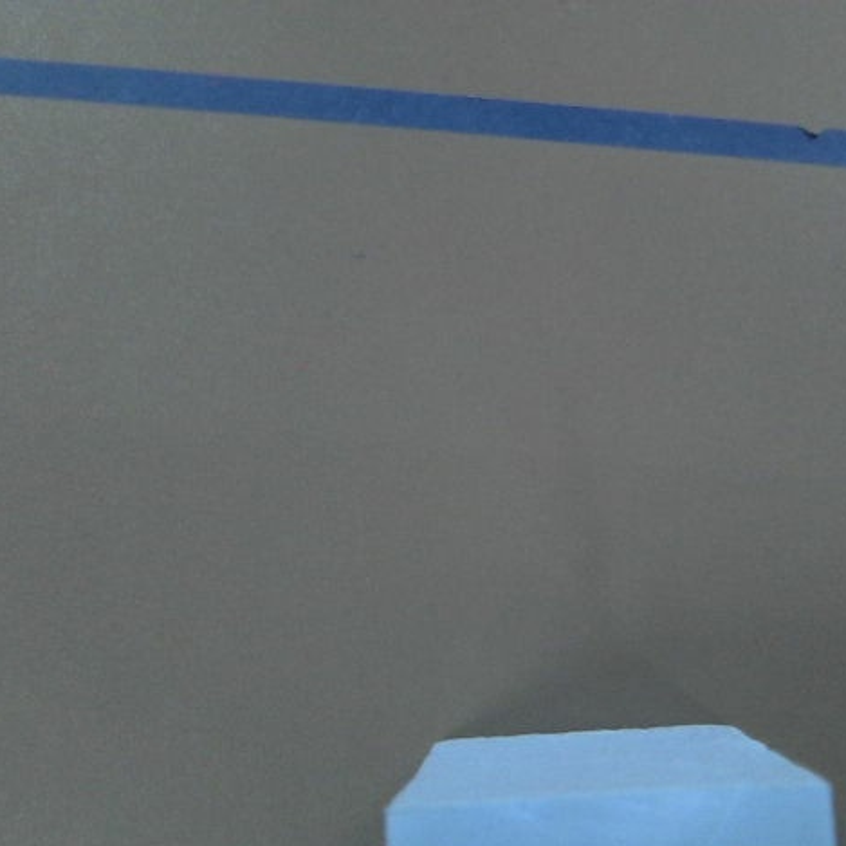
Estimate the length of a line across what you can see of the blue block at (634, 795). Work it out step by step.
True span ≈ 6.1 cm
Edges: (397, 795), (832, 795)
Span in the image = 832 − 397 = 435 px
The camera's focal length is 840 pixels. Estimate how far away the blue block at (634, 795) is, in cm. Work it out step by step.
Distance = focal length × true span ÷ span in the image = 840 × 6.1 ÷ 435 = 11.8 cm
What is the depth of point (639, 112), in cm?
20.4
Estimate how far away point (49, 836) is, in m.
0.17
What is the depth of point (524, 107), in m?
0.20
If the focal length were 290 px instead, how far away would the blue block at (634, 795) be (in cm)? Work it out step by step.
Distance = focal length × true span ÷ span in the image = 290 × 6.1 ÷ 435 = 4.1 cm
